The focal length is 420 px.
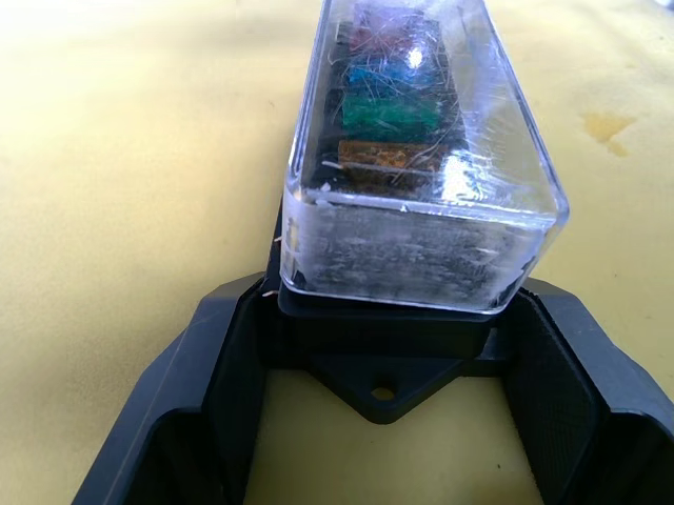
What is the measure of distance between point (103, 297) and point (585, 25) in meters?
0.269

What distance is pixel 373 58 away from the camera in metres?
0.099

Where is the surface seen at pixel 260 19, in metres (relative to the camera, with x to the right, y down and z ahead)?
(-0.039, -0.123, 0.219)

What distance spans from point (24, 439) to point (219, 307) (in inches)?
1.98

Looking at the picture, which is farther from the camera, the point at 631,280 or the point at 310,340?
the point at 631,280

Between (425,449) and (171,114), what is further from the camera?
(171,114)

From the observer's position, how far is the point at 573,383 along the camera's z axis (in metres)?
0.062

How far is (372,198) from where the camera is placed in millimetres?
69

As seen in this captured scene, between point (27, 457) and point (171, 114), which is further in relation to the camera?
point (171, 114)

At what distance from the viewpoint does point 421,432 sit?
86 millimetres

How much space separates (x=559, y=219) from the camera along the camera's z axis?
0.213 ft

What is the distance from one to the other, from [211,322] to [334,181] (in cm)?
3.1

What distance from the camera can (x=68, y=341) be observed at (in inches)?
3.77

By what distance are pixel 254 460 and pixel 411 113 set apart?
8.1cm

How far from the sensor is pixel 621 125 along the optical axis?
16.2cm

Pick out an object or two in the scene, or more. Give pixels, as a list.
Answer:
- clear cover [420,158]

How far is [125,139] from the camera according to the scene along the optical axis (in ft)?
0.487

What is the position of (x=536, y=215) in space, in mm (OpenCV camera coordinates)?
(33, -6, 67)
